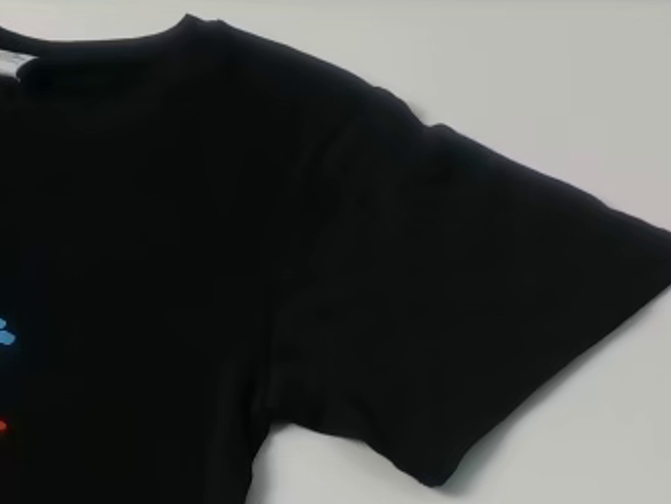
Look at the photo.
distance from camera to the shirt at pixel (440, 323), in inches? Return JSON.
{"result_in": 19.1}
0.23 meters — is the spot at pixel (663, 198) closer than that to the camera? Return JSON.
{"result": false}
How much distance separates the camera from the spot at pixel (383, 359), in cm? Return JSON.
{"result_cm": 47.5}
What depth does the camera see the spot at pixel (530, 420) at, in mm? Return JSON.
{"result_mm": 455}
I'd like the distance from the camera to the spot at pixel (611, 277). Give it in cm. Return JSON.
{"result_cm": 50.0}
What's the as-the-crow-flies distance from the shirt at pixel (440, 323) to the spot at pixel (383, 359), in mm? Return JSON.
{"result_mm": 29}
